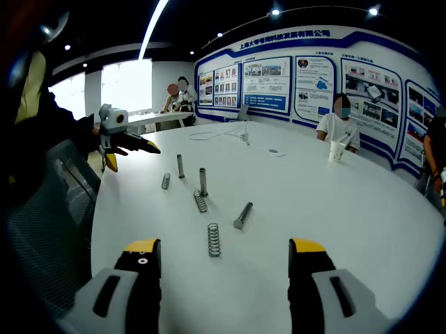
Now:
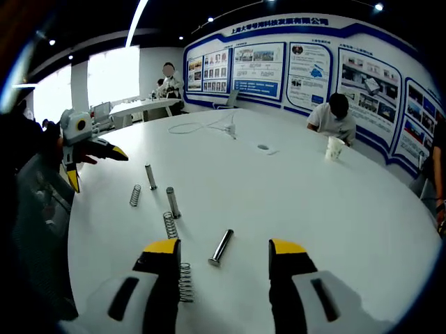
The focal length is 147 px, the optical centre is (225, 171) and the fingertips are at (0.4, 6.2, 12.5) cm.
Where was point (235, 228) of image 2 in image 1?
[254, 203]
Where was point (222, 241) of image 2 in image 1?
[244, 208]
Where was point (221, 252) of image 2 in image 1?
[244, 216]
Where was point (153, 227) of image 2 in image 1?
[184, 203]
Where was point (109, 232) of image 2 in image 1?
[141, 208]
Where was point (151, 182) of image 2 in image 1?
[180, 171]
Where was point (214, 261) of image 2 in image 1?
[239, 223]
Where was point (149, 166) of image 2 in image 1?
[180, 156]
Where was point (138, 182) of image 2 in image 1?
[167, 171]
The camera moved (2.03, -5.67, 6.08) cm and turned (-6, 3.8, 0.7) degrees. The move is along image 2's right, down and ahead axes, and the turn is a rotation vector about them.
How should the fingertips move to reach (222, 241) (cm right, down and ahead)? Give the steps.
Match in image 1: (244, 208)
Lens distortion: too large to triangulate
Estimated depth ≈ 18.5 cm
Right of the camera ≈ -0.4 cm
Down from the camera ≈ 9.5 cm
From the fingertips = (right, down, depth) − fingertips = (-0.4, 9.5, 18.5) − (0.4, 6.2, 12.5) = (-0.8, 3.3, 6.0) cm
Would closing now pinch that exact spot? no
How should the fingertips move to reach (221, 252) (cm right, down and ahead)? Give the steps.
Match in image 1: (244, 216)
Lens distortion: too large to triangulate
Estimated depth ≈ 17.0 cm
Right of the camera ≈ -0.5 cm
Down from the camera ≈ 10.4 cm
From the fingertips = (right, down, depth) − fingertips = (-0.5, 10.4, 17.0) − (0.4, 6.2, 12.5) = (-0.9, 4.2, 4.5) cm
Would closing now pinch that exact spot? no
